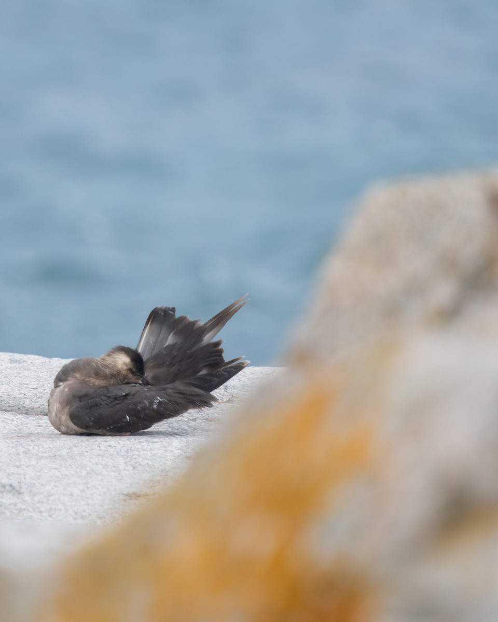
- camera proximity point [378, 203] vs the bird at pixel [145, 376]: point [378, 203]
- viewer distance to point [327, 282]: 111.2 centimetres
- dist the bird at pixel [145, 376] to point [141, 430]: 13.3 centimetres
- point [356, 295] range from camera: 110.3 centimetres
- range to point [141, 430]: 190.5 centimetres
